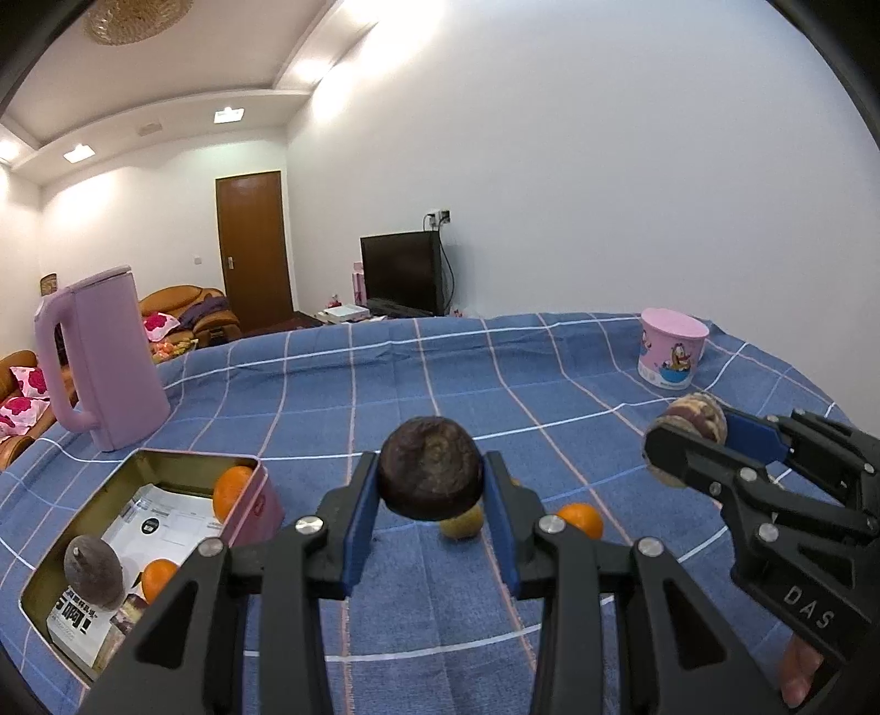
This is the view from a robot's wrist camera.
**Question:** How wide is the dark brown round fruit at (429, 460), so I know how far to open the claw? (in millimetres)
**Answer:** 35 mm

**Question:** the depth at the dark brown round fruit at (429, 460)? (in millimetres)
**Answer:** 110 mm

